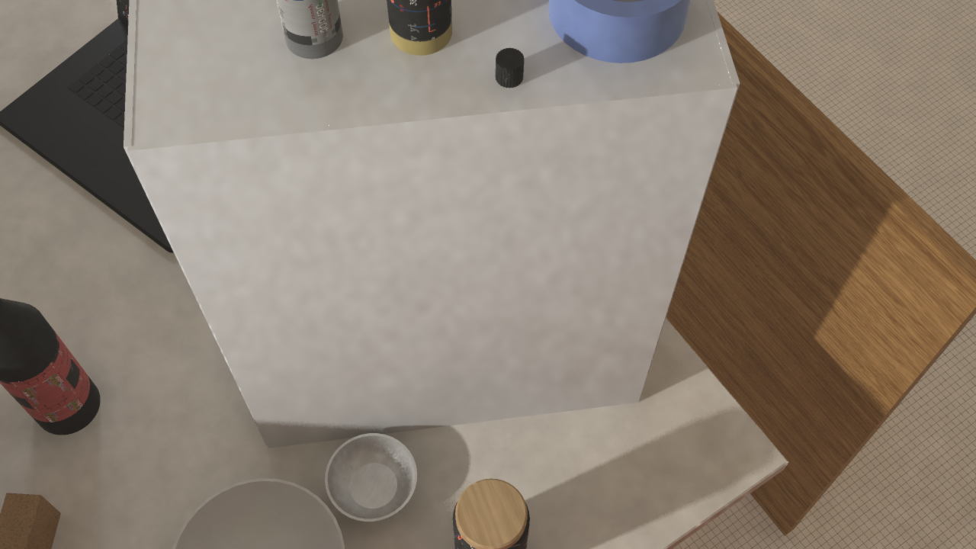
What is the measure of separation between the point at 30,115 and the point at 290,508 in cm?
68.8

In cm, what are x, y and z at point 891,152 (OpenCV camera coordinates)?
(82.8, -25.1, 223.0)

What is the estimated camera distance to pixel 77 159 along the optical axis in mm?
1448

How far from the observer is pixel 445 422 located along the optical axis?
4.146 feet

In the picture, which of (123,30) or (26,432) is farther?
(123,30)

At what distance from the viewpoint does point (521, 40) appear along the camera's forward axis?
2.662 feet

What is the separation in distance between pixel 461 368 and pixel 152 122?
18.67 inches

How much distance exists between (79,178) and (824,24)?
1.664 metres

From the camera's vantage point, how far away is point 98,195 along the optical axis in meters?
1.420

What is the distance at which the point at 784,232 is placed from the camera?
1.364m

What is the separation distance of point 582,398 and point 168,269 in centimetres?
54.8

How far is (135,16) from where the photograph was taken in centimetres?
82.1

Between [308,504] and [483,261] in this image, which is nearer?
[483,261]

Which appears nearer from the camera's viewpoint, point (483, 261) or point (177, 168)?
point (177, 168)

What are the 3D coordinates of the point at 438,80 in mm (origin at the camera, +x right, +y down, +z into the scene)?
(-36, -141, 792)

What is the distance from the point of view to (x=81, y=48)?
5.067 feet

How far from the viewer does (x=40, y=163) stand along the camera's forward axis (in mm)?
1459

